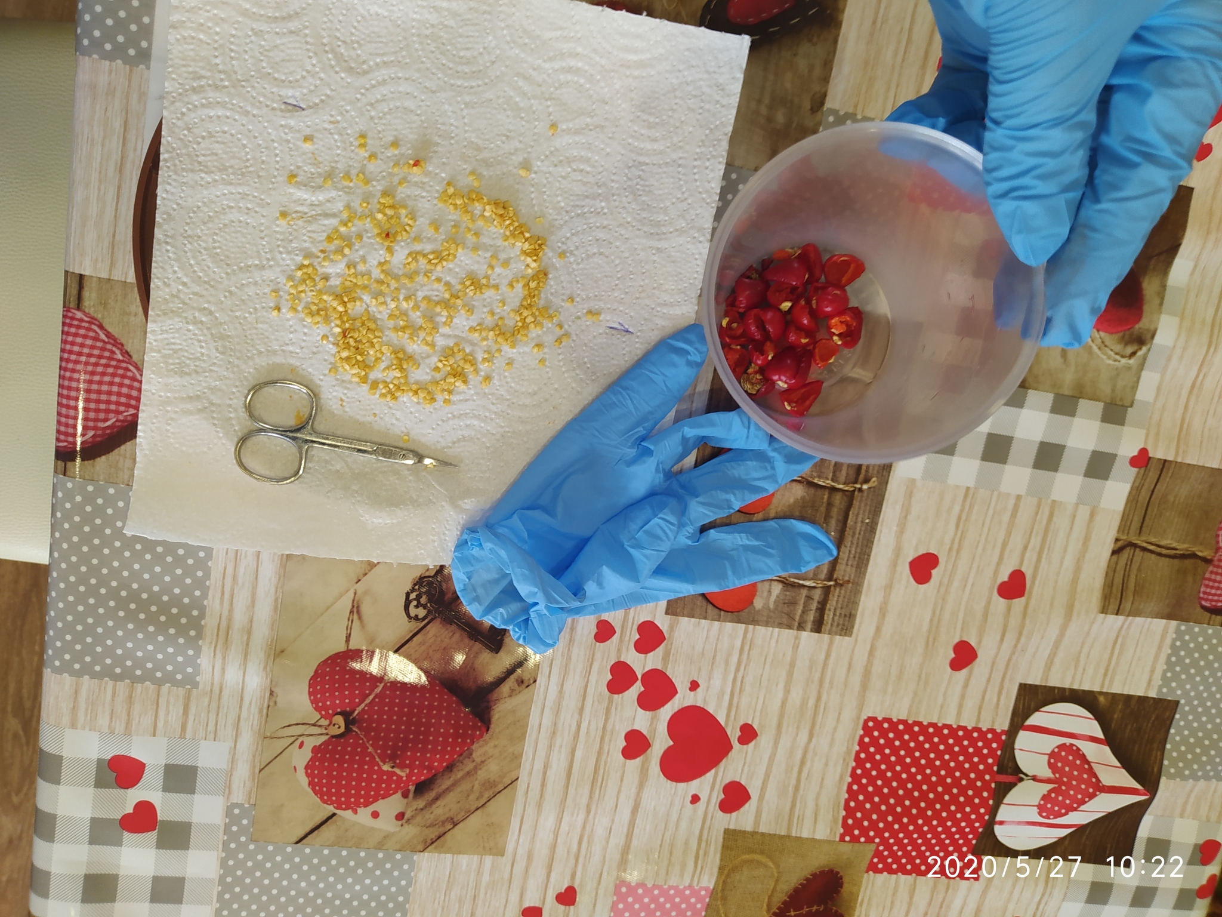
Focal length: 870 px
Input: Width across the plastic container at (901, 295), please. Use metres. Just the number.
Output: 0.122
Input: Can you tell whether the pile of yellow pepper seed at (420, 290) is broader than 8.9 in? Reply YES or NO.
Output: NO
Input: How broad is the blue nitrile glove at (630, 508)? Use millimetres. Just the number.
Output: 82
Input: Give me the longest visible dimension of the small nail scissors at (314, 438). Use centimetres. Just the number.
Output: 8.3
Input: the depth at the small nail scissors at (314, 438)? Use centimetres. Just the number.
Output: 33.1
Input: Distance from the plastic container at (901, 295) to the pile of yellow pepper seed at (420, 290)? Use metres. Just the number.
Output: 0.192
